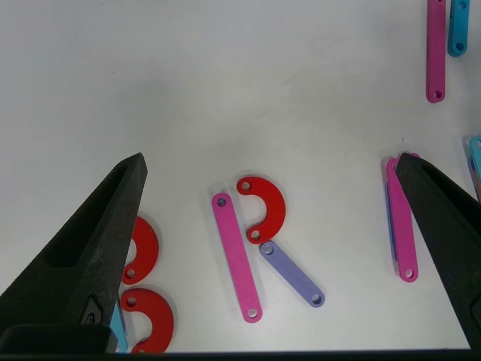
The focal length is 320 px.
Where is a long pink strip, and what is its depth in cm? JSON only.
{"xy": [400, 207], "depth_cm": 34.0}
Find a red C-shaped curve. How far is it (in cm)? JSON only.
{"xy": [259, 187], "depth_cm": 33.4}
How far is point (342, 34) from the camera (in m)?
0.359
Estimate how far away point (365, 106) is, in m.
0.355
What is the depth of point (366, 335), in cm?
33.8
